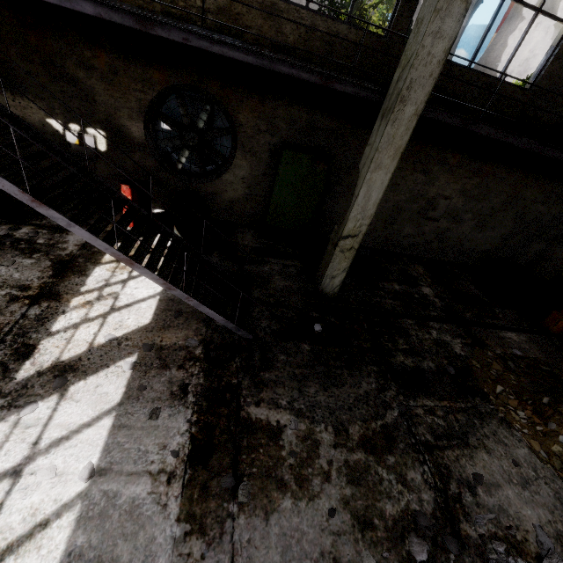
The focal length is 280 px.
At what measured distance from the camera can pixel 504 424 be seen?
489 centimetres

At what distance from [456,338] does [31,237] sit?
9.47 metres

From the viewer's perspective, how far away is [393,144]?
15.3ft

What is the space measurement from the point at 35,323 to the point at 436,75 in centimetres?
702

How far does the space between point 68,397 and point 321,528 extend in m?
3.40

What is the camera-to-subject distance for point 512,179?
8.48 m

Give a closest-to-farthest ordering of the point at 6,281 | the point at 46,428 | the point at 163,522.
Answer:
the point at 163,522 < the point at 46,428 < the point at 6,281

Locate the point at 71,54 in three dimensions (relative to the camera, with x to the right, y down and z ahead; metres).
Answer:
(-4.36, -4.71, 5.85)

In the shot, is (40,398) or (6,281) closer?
(40,398)

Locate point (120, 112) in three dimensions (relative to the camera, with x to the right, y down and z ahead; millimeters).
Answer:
(-3743, -3927, 6527)

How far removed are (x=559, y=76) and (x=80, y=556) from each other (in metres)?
12.3

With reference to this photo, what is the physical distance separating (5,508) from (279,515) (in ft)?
8.70

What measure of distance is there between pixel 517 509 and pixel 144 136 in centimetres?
979

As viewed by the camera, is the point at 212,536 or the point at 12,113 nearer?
the point at 212,536

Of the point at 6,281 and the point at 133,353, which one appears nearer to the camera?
the point at 133,353

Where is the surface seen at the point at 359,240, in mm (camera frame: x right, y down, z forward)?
(1590, -836, 5750)

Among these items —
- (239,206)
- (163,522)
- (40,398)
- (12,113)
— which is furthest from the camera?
(239,206)

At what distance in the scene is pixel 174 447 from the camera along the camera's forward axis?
133 inches

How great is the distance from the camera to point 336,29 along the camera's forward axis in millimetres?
6008

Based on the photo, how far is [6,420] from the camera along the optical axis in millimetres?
3195

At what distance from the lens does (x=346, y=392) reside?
461 cm

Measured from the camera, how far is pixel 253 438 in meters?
3.69

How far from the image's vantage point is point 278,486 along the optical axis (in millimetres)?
3332
